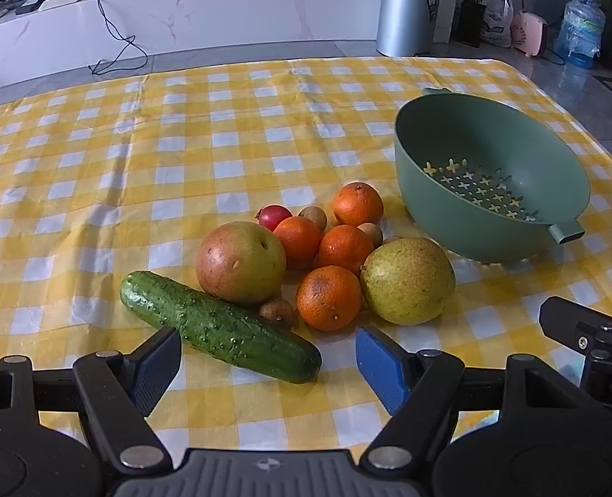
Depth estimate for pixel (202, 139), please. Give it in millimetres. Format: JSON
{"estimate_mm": 467}
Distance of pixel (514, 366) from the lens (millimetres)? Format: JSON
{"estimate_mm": 92}
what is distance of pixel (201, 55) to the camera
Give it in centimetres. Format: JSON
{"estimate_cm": 158.4}
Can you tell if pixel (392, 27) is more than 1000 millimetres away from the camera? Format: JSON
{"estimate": true}
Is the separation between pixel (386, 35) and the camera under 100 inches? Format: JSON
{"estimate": true}
